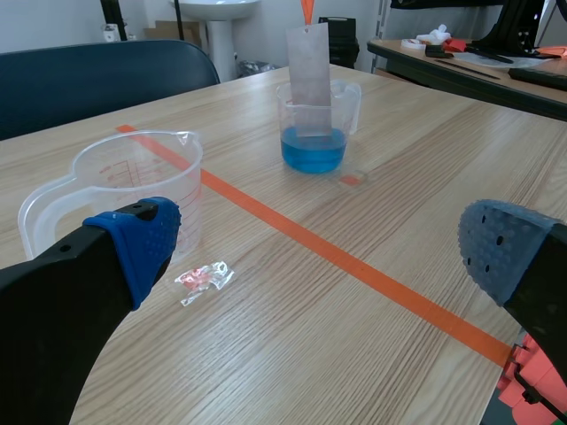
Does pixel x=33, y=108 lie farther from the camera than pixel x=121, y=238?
yes
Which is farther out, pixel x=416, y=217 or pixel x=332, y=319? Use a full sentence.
Of pixel x=416, y=217 and pixel x=332, y=319, the one with the larger depth is pixel x=416, y=217.
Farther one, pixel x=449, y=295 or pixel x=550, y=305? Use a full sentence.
Comparing pixel x=449, y=295 with pixel x=550, y=305, the object at greater depth is pixel x=449, y=295.
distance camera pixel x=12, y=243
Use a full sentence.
The camera sees pixel x=12, y=243 at a depth of 30.3 centimeters.
